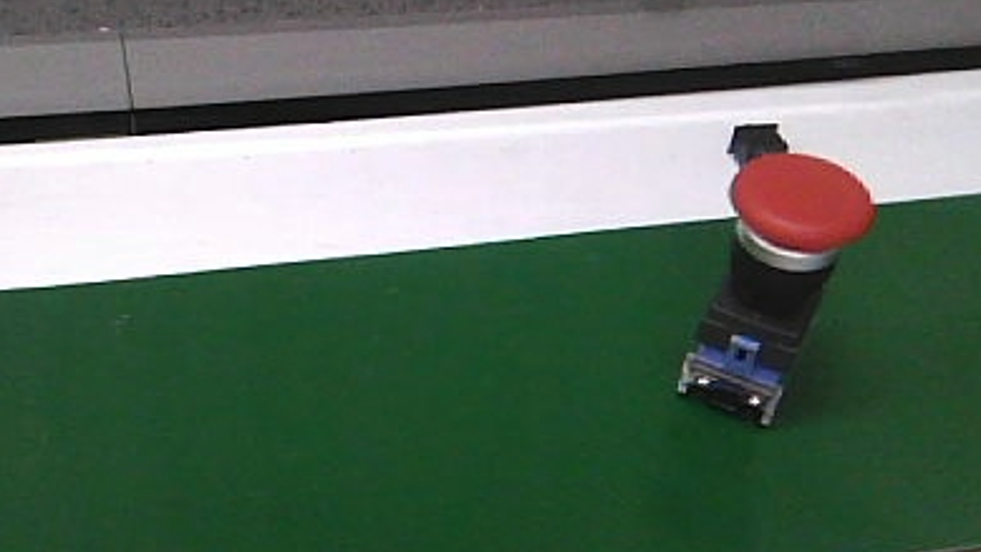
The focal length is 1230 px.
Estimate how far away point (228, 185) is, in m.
0.563
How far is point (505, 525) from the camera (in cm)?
35.0
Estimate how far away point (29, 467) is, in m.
0.362
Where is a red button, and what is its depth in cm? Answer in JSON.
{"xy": [798, 202], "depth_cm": 31.9}
